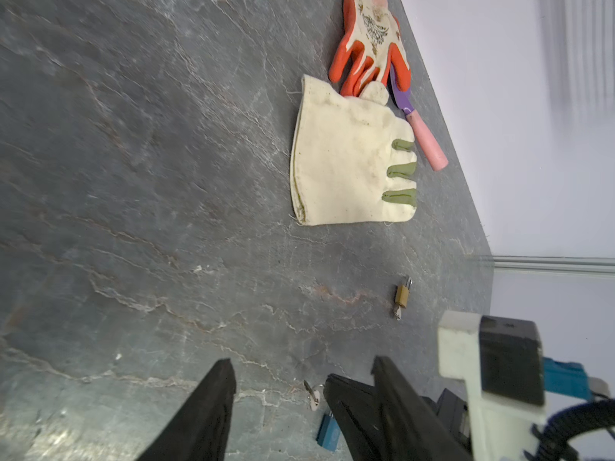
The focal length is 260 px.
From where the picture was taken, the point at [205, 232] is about 18.5 cm away.
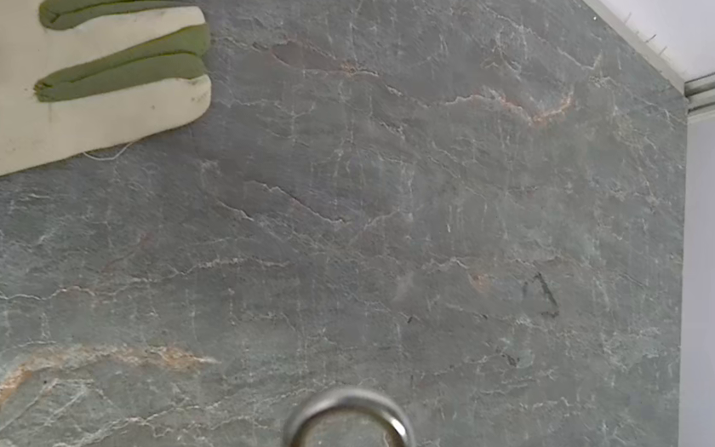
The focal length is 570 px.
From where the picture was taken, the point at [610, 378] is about 53.2 cm away.
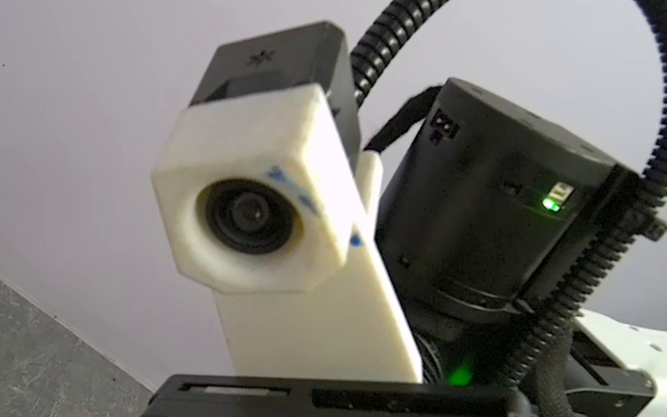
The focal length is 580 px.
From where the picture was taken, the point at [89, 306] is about 65.7 cm away.
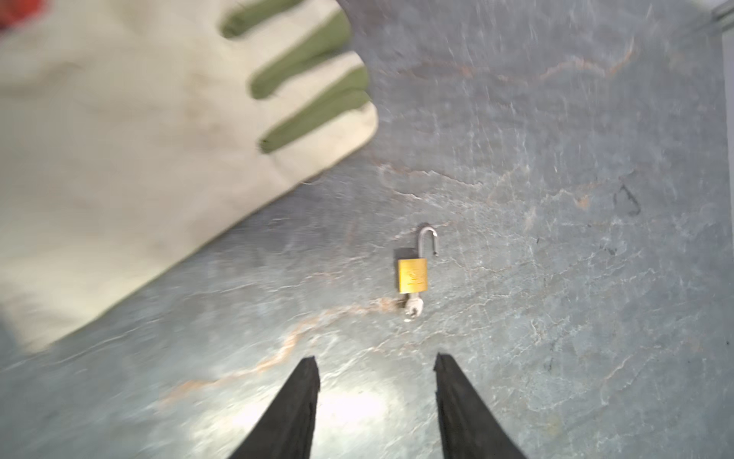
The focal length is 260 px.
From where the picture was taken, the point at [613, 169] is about 29.7 cm away.
